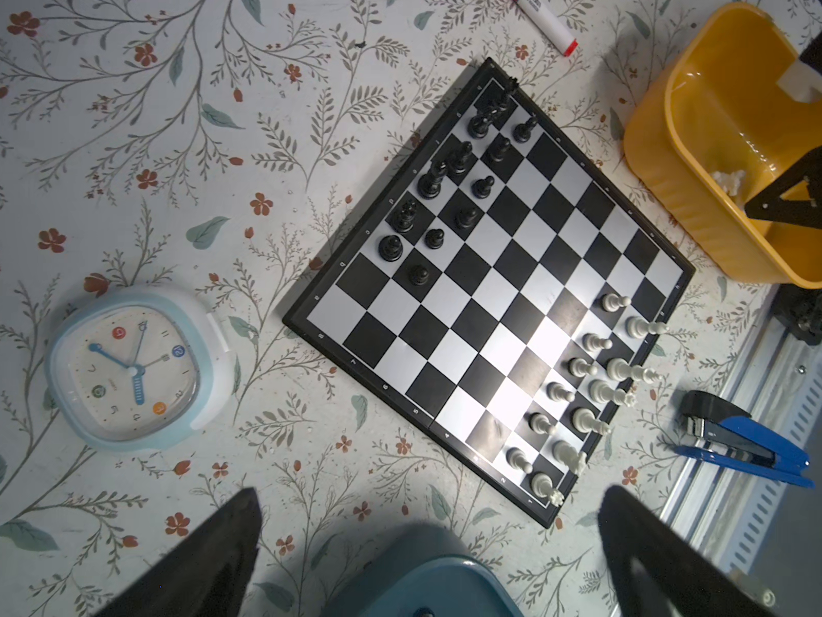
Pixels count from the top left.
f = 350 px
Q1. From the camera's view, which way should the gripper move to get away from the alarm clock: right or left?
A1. right

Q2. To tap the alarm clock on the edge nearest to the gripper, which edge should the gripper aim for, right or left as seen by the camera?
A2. right

